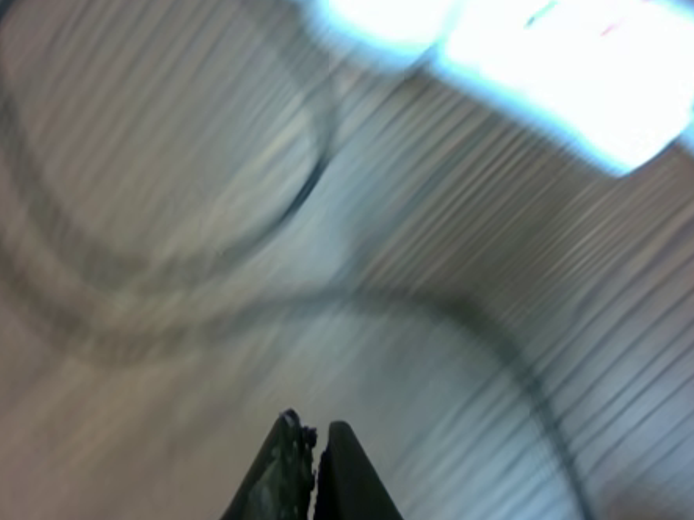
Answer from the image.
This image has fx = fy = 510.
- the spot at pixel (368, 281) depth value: 10.3 inches
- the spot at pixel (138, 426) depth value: 11.2 inches
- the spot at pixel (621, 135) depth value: 8.7 inches
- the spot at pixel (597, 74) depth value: 8.5 inches
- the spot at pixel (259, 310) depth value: 10.6 inches
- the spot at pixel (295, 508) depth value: 2.5 inches
